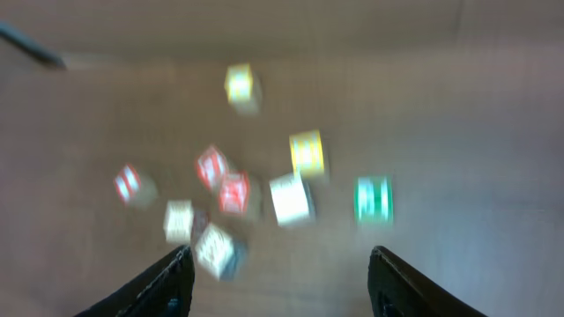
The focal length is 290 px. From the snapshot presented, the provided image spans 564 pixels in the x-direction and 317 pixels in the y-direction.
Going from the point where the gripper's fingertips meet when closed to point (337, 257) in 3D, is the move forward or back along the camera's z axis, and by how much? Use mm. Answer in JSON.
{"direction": "forward", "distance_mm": 158}

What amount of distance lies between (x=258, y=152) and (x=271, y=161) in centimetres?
2.1

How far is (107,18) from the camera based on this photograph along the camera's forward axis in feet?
1.381

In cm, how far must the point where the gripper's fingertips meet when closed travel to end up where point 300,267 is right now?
18.0

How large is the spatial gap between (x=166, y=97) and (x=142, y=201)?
163 millimetres

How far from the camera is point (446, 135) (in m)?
0.260

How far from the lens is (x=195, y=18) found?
0.369m

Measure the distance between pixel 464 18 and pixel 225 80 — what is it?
28.1 cm

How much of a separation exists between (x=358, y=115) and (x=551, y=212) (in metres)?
0.172

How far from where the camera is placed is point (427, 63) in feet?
0.968

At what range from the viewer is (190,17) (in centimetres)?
36.7

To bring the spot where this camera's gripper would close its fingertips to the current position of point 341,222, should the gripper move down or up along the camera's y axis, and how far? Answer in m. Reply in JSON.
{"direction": "down", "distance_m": 0.025}

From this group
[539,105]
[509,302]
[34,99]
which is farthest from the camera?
[34,99]

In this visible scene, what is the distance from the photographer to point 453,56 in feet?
0.944

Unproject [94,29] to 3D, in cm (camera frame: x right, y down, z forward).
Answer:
(-29.9, -20.7, 45.8)

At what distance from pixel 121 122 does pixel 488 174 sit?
1.544 feet

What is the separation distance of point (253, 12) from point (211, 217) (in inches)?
9.43

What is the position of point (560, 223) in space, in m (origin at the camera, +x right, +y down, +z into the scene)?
(0.206, 0.048, 0.208)

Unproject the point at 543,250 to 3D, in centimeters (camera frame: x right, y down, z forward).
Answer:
(19.1, 6.7, 20.5)

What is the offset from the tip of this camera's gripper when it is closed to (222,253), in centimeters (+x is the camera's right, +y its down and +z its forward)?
(-5.1, 5.3, 16.6)

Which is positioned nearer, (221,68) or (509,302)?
(509,302)

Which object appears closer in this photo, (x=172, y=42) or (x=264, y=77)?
(x=264, y=77)

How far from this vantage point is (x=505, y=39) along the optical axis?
0.901 ft

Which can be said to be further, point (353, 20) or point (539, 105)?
point (353, 20)

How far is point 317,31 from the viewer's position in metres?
0.331

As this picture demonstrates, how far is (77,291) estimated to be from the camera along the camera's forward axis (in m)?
0.341

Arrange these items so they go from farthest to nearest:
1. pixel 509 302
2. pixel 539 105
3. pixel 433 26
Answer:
pixel 433 26 > pixel 539 105 > pixel 509 302
